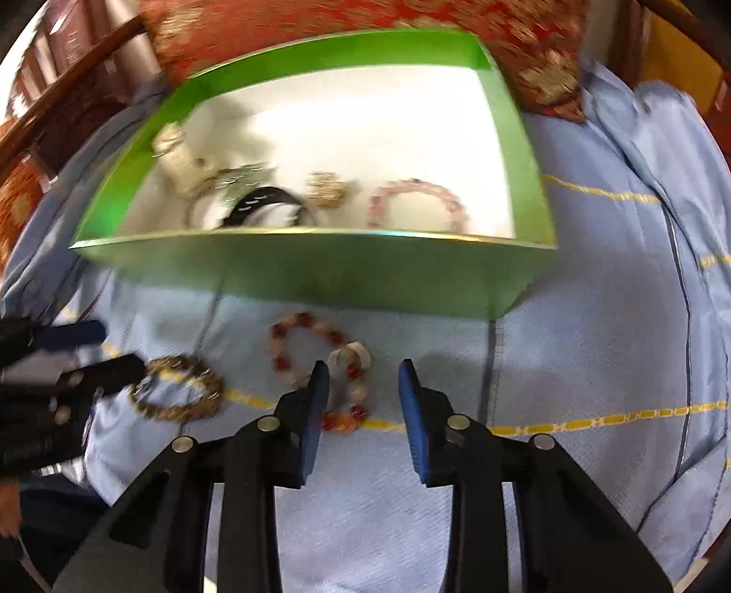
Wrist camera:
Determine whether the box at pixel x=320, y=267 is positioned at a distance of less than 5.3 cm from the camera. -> Nope
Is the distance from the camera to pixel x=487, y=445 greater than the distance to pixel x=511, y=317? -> Nope
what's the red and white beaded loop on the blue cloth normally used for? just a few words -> wearing as a bracelet
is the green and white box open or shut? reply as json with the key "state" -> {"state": "open"}
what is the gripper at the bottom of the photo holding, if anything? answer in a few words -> nothing, its jaws are empty
